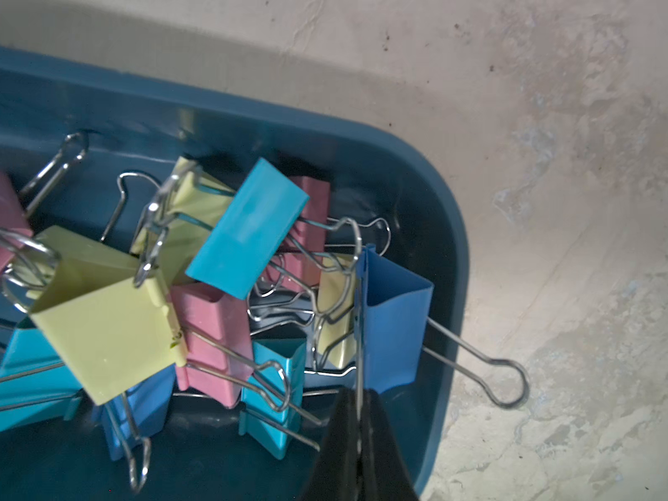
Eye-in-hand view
**Question:** What is the forward (approach-axis) distance from the jaw tips to the pale yellow clip at [107, 324]? Write numbers in words.
**Answer:** Two centimetres.

**Question:** What is the forward (approach-axis) distance from the jaw tips to the blue clip at [230, 261]? Write numbers in words.
**Answer:** Four centimetres.

**Question:** What is the forward (approach-axis) distance from the jaw tips to the pink clip at [208, 310]? Write numbers in words.
**Answer:** Three centimetres.

**Question:** Give me the in-plane correction for aiming the gripper at the pale yellow clip at [107, 324]. Write numbers in words.
**Answer:** Nine centimetres left, then two centimetres up.

**Question:** The pink clip at [208, 310] is the target. How far do I shift sideways and vertically to align? Write numbers in words.
**Answer:** Seven centimetres left, then one centimetre up.

**Question:** Please report the left/right offset of the blue clip at [230, 261] from the gripper. Write numbers in words.
**Answer:** Five centimetres left.

